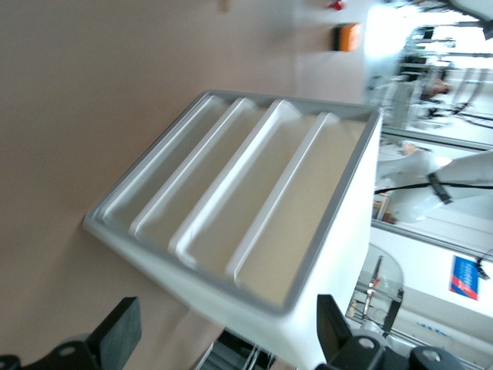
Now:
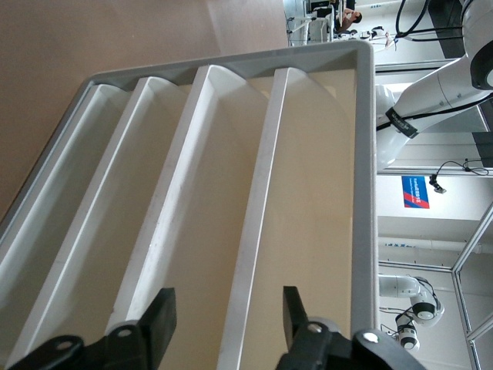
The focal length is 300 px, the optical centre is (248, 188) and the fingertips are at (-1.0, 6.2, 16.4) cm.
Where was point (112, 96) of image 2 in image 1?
[217, 104]
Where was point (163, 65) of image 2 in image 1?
[254, 93]
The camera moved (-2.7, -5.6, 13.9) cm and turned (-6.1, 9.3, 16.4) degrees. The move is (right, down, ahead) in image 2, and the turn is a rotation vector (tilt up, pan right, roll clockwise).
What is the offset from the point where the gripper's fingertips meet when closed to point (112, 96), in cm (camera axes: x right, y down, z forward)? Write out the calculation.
Match in image 1: (217, 104)
Lens distortion: small
Corrected for the turn = (217, 104) rotated by (6.1, -9.3, -16.4) degrees = (136, 85)
Disparity in x = 136 − 112 = 24 px
Pixels from centre = 136 − 248 = -112 px
Depth = (focal length × move right − pixels from centre × move ahead) / disparity = (300 × (-2.7) − (-112) × 13.9) / 24 = (-810 − (-1556.8)) / 24 = 746.8 / 24 = 31.1 cm
Right of the camera ≈ -14.3 cm
Down from the camera ≈ -9.6 cm
Offset = (right, down, depth) − fingertips = (-14.3, -9.6, 31.1) − (-1.0, 6.2, 16.4) = (-13.3, -15.8, 14.7) cm
Would closing now pinch that exact spot? no
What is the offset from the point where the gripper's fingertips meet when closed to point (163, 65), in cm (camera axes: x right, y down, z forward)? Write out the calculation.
Match in image 1: (254, 93)
Lens distortion: small
Corrected for the turn = (254, 93) rotated by (6.1, -9.3, -16.4) degrees = (171, 64)
Disparity in x = 171 − 163 = 8 px, too small to triangulate
Depth ≈ 27.8 cm
Right of the camera ≈ -8.0 cm
Down from the camera ≈ -11.5 cm
Offset = (right, down, depth) − fingertips = (-8.0, -11.5, 27.8) − (-1.0, 6.2, 16.4) = (-7.0, -17.7, 11.4) cm
Would closing now pinch that exact spot? no
